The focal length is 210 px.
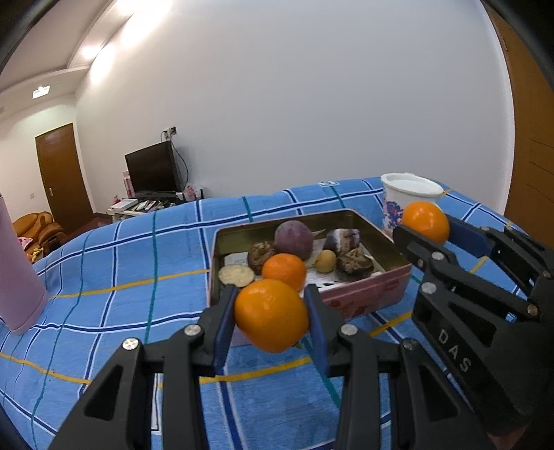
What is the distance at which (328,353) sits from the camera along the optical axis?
0.224 feet

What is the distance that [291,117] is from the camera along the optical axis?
43.85 inches

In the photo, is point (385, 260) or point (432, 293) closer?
point (432, 293)

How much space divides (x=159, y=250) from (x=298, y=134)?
1121 mm

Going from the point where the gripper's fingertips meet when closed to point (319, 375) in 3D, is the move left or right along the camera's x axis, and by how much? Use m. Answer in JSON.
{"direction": "right", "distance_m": 0.039}

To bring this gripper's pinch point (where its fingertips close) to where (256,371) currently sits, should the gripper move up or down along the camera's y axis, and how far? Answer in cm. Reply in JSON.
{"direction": "down", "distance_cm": 7.6}

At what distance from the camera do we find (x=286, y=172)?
1303 millimetres

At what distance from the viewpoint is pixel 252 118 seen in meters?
1.210

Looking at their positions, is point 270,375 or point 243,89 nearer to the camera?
point 270,375

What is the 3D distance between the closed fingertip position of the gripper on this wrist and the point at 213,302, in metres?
0.068

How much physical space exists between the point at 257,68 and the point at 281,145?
55.7 cm

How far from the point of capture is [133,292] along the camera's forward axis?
0.789ft

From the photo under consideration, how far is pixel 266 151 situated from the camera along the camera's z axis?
1288 millimetres

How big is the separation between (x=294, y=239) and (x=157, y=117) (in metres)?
1.954

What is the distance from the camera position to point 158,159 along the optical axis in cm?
151.7

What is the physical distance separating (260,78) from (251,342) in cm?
141.2

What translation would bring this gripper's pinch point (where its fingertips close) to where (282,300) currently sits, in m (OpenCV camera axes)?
(0.005, -0.005, -0.034)

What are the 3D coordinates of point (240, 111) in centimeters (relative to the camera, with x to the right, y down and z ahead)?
(-20.0, -82.7, 121.6)

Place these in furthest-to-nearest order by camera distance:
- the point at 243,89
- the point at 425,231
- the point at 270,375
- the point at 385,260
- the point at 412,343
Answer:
the point at 243,89, the point at 385,260, the point at 270,375, the point at 425,231, the point at 412,343

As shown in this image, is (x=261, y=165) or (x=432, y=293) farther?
(x=261, y=165)

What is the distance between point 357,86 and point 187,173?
143.8cm

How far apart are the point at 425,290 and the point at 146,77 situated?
2347 mm

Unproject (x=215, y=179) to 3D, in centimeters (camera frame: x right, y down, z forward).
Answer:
(-43.2, -44.7, 155.4)

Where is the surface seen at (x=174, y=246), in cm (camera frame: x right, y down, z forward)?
(-14.5, 1.5, 29.4)

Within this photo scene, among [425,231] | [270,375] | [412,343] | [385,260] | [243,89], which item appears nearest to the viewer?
[412,343]

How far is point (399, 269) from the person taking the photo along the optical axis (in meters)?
0.168

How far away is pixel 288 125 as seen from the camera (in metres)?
1.147
